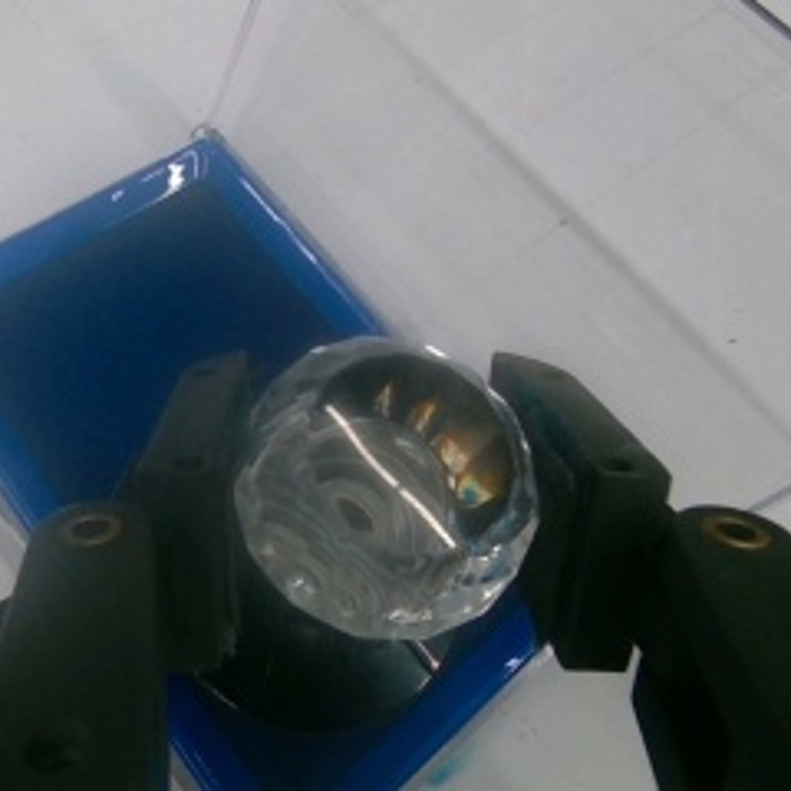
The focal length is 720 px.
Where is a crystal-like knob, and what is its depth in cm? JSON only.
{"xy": [383, 482], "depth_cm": 8.5}
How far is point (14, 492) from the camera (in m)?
0.133
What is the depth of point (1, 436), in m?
0.137
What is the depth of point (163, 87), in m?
0.194
